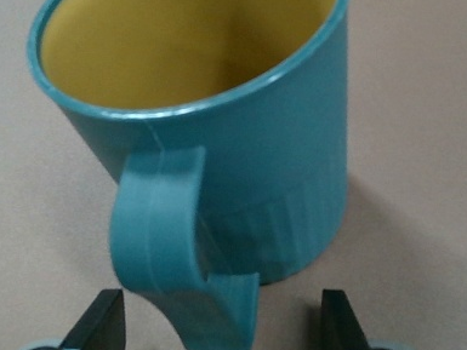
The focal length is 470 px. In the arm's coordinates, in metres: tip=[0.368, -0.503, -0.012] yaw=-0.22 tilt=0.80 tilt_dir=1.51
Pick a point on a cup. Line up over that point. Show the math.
Cup: pixel (223, 96)
Spot straight below the gripper: (221, 328)
Offset right in the image ≈ 0.023 m
Offset up in the image ≈ 0.009 m
Image right, in the arm's axes = (cos(yaw), sin(yaw)) = (cos(-0.22), sin(-0.22)) = (0.976, -0.218)
Image up, in the arm's axes = (-sin(yaw), cos(yaw)) = (0.218, 0.976)
Move = offset right · image right + offset up · image up = 0.023 · (0.976, -0.218) + 0.009 · (0.218, 0.976) = (0.024, 0.004) m
Goal = tip + move = (0.368, -0.503) + (0.024, 0.004) = (0.392, -0.499) m
Distance to move = √(0.024² + 0.004²) = 0.024 m
Lined up before moving (within 0.02 m)? 0.024 ≥ 0.02, so no
